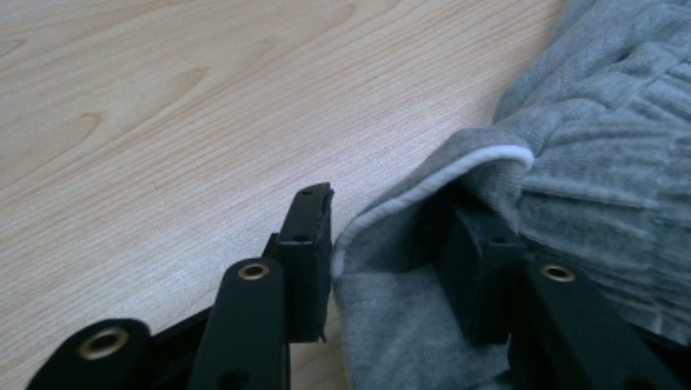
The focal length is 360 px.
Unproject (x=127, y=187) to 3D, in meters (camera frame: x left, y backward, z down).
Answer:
(0.087, -0.145, -0.003)

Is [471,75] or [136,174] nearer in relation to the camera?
[136,174]

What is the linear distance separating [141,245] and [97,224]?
0.02 m

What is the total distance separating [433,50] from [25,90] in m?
0.19

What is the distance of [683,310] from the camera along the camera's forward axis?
7.6 cm

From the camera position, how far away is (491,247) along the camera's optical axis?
72 millimetres

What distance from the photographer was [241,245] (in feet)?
0.44

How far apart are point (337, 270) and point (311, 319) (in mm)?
18

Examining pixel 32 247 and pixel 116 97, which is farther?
pixel 116 97

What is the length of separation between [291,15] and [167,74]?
0.07 metres

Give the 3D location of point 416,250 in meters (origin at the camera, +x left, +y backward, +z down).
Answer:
(-0.020, -0.104, 0.016)

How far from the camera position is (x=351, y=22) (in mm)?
186

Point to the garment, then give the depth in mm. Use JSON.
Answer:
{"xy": [578, 160], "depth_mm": 89}

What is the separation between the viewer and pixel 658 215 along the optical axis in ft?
0.25

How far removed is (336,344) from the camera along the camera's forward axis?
0.394 ft

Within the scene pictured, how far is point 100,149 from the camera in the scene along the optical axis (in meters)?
0.15

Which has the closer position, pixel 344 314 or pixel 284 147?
pixel 344 314

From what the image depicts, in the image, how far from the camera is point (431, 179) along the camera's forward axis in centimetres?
8.3
